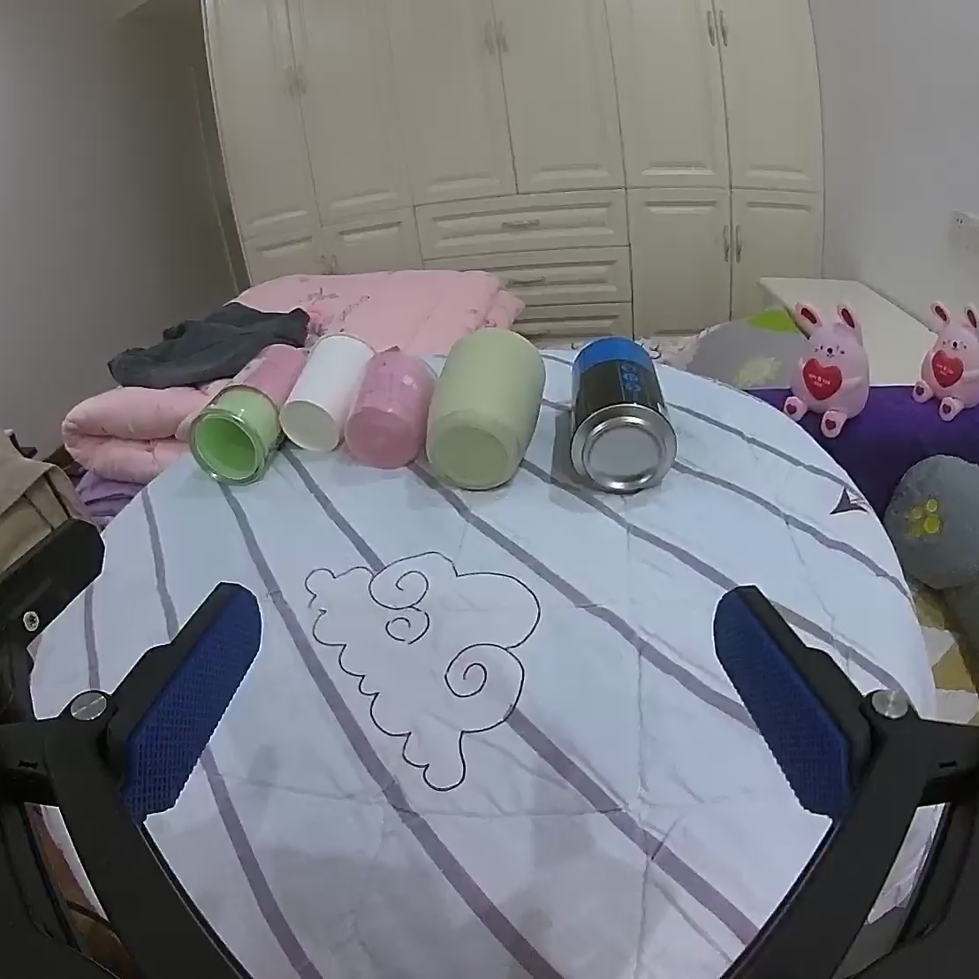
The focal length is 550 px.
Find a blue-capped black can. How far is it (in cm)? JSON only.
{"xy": [624, 438], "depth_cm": 31.4}
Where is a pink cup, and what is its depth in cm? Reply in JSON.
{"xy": [388, 418], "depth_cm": 37.3}
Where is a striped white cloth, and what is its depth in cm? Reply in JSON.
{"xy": [486, 753], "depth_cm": 19.3}
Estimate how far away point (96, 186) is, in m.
2.171
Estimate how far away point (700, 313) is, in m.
1.968
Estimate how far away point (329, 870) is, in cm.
14.8
